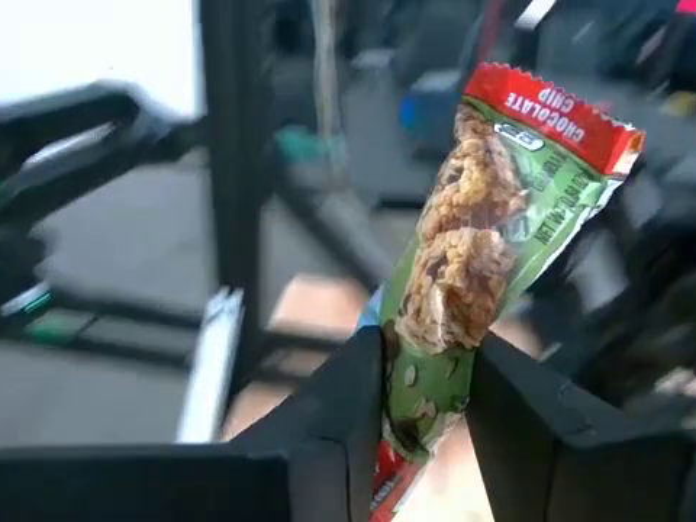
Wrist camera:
Input: Is the green chocolate-chip granola bar @ [492, 261] nearer the camera than pixel [616, 299] is? True or false?
Output: True
Input: Tell me if pixel [340, 338] is nearer to the camera than 73 centimetres. True or false?
Output: True
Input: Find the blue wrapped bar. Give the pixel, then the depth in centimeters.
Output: Not visible
